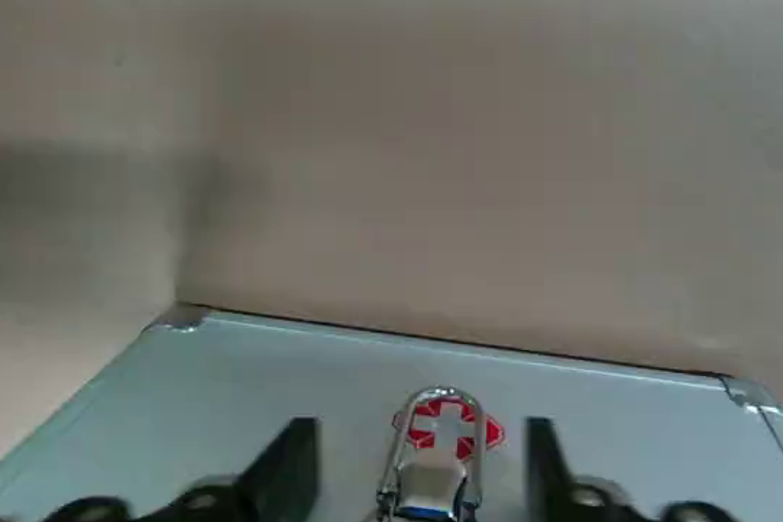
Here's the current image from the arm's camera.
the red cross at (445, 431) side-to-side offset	right 0.2 inches
